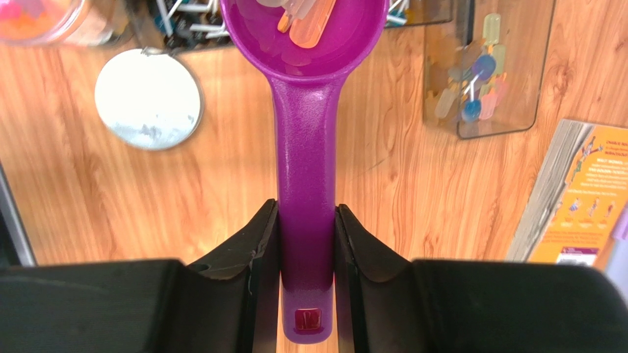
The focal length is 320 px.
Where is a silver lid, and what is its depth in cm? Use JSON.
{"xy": [147, 93], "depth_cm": 26.8}
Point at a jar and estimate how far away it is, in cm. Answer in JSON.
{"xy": [40, 22], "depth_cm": 17.7}
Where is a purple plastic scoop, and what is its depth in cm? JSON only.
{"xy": [306, 72], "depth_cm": 9.6}
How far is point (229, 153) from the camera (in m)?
0.308
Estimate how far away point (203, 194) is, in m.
0.318
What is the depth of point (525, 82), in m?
0.334
